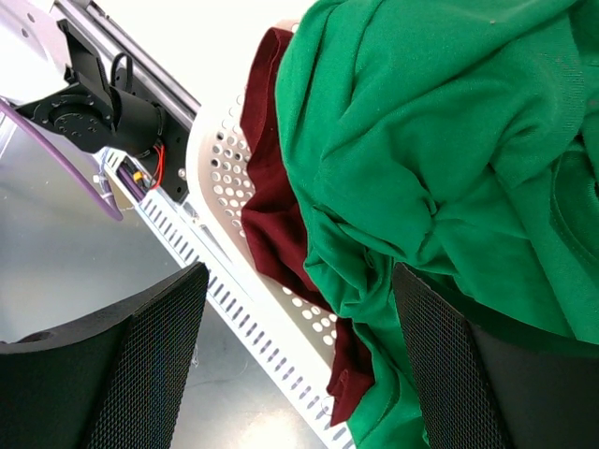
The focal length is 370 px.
the basket @ (220, 159) or the green garment @ (421, 122) in front: The green garment
viewer distance to pixel (152, 164): 418 millimetres
measured depth of pixel (35, 181): 533 millimetres
